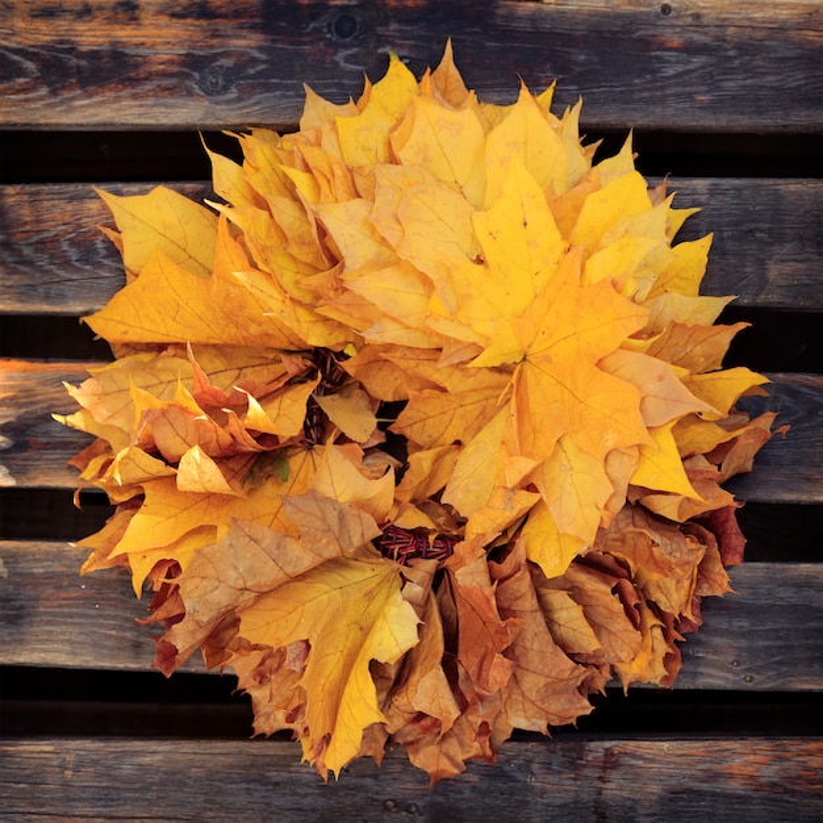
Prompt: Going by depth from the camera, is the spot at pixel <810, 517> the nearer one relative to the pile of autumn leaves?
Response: No.

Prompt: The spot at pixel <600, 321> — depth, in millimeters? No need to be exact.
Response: 782 mm.

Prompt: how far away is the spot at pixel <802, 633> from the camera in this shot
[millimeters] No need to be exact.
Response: 971 mm.

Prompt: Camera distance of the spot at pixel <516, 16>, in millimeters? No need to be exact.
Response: 962 mm.

